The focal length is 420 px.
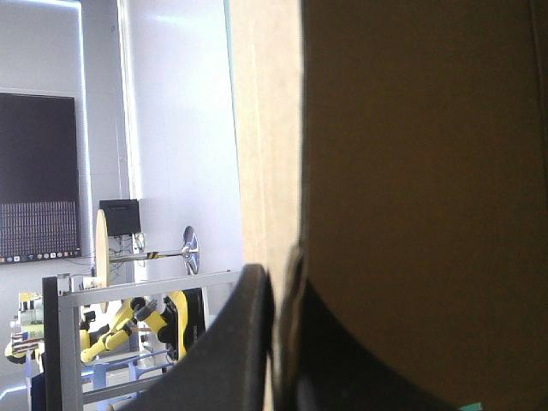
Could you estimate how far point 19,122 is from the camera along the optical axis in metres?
4.079

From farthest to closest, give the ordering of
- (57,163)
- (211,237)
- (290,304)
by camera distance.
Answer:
1. (57,163)
2. (211,237)
3. (290,304)

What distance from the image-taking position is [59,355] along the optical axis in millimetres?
1647

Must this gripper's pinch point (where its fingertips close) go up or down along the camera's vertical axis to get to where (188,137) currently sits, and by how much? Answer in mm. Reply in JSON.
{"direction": "up", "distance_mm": 392}

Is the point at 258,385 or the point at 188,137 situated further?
the point at 188,137

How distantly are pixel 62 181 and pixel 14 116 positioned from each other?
74.7cm

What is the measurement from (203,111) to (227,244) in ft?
3.181

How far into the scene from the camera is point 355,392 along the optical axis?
6.1 cm

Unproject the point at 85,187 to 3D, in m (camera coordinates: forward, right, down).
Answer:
(4.273, -1.859, 0.027)

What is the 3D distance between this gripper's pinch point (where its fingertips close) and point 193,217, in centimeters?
314.0

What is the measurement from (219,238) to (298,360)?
283.7 cm

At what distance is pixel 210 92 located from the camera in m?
2.941

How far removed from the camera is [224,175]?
2805mm

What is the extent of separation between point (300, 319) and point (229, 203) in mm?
2682

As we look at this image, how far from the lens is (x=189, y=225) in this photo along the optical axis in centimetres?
322.7

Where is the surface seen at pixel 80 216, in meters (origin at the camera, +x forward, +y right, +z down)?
(4.263, -1.905, 0.318)

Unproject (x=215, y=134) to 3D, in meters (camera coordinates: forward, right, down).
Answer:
(2.887, -0.378, -0.339)

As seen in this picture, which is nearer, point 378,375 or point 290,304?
point 378,375

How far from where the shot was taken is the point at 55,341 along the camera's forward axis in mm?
1648

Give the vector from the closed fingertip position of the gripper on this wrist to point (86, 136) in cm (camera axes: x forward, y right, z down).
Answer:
(417.0, -185.9, -51.4)

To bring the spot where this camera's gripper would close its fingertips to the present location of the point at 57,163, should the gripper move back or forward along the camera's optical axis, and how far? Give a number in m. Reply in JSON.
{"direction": "forward", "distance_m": 4.080}

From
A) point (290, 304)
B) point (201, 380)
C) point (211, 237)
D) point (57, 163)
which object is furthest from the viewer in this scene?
point (57, 163)

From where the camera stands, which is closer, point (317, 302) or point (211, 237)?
point (317, 302)

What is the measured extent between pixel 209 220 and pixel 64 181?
2.046 meters

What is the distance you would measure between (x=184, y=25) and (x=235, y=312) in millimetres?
3475

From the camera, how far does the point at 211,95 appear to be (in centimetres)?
293.0

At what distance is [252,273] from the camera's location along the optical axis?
0.355ft
